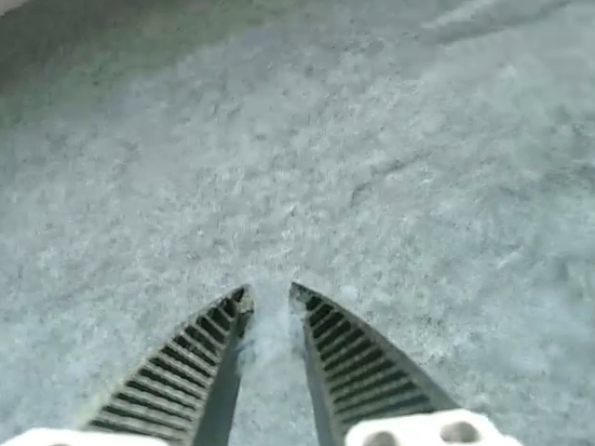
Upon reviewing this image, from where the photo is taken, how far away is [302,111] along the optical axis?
0.250 meters

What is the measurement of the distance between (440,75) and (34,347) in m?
0.234

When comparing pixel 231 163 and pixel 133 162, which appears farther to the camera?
pixel 133 162

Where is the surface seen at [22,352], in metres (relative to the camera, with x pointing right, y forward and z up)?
(-0.133, 0.233, -0.063)

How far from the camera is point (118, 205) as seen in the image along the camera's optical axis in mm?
260

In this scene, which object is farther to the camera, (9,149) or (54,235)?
(9,149)

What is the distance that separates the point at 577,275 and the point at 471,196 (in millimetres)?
47

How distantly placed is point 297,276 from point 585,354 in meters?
0.103

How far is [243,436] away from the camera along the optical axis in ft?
0.585

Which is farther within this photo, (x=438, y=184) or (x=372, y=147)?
(x=372, y=147)

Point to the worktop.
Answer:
[421,121]

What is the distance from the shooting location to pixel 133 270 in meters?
0.235

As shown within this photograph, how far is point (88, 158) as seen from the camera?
29.0 centimetres

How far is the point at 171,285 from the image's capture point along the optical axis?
223mm

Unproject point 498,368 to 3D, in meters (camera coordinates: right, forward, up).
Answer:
(0.065, 0.162, -0.047)

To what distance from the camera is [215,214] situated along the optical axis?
0.769 ft

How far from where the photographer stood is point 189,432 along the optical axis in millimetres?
81

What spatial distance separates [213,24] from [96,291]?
0.616 ft
